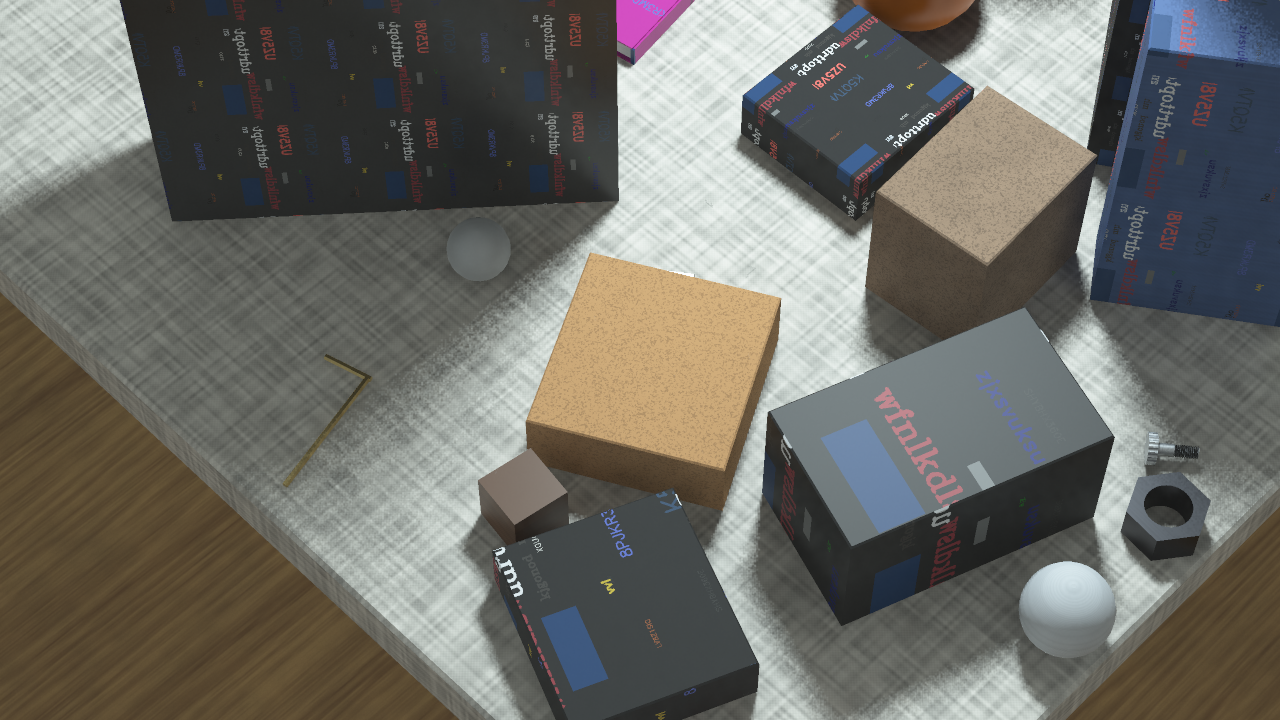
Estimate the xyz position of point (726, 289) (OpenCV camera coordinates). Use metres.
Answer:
(0.038, -0.031, 1.201)

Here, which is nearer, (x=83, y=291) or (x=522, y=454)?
(x=522, y=454)

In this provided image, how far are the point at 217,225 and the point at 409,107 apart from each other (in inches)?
4.77

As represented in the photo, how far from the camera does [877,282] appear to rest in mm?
1232

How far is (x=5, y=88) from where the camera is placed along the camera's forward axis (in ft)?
4.297

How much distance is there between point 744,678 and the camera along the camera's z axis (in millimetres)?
1111

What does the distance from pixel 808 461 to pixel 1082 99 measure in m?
0.292

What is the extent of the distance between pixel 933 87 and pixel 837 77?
45 millimetres

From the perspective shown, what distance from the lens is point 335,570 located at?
1.160 metres

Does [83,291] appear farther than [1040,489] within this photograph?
Yes

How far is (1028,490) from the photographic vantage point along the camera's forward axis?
3.684 ft

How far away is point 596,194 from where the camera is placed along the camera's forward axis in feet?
4.150

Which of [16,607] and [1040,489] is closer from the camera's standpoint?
[1040,489]

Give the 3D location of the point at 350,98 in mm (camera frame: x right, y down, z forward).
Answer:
(-127, -115, 1198)

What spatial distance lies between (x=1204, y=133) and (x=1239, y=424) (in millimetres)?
145

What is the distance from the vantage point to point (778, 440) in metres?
1.128

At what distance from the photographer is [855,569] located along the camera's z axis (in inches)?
43.58
